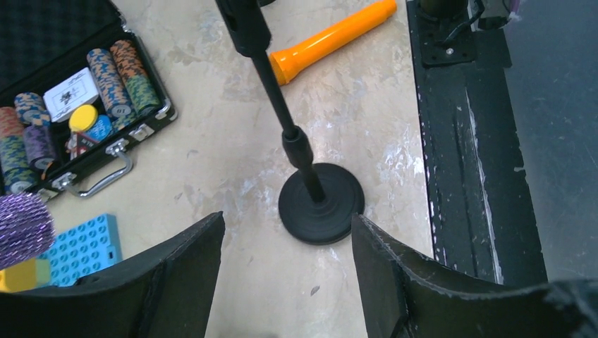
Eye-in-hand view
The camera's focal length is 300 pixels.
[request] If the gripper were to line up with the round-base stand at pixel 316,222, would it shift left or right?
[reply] right
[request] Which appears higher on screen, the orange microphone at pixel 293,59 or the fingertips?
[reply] the orange microphone at pixel 293,59
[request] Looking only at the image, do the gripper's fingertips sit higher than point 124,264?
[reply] yes
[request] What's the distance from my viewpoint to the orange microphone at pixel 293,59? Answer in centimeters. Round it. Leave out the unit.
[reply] 44
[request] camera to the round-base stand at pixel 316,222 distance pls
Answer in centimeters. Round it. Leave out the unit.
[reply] 38
